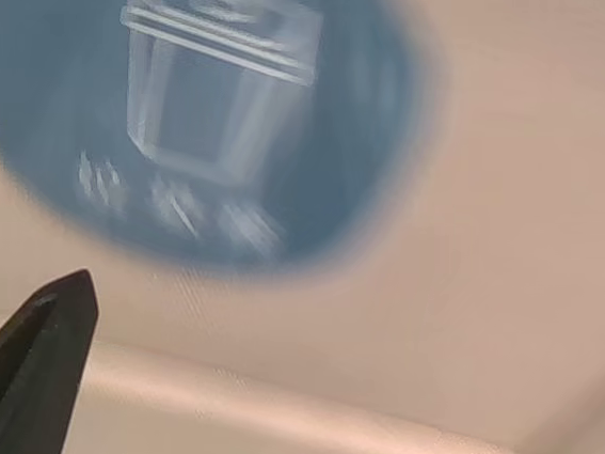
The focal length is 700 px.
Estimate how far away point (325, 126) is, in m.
0.16
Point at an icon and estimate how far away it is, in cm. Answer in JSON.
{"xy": [203, 102], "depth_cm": 15.4}
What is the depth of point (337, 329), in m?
0.21
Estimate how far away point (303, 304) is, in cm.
20.7
